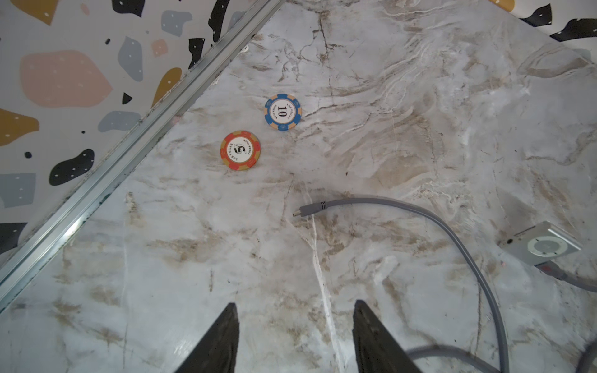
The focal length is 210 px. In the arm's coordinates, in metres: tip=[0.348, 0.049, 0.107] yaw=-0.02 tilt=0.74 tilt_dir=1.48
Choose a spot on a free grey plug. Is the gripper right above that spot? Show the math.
Free grey plug: at (307, 211)
Where the gripper would land: (287, 283)
Error right in the image ≈ 0.017 m
Error up in the image ≈ 0.060 m
Image right, in the arm's axes = (cos(yaw), sin(yaw)) = (cos(-0.02), sin(-0.02)) = (1.000, -0.020)
Image up, in the arm's axes = (-sin(yaw), cos(yaw)) = (0.020, 1.000)
Move = error right × image right + error up × image up = 0.017 × (1.000, -0.020) + 0.060 × (0.020, 1.000) = (0.018, 0.060) m
Goal = tip + move = (0.348, 0.049) + (0.018, 0.060) = (0.366, 0.109) m
Length of the move = √(0.018² + 0.060²) = 0.063 m
Lined up (within 0.02 m)? 0.063 ≥ 0.02, so no
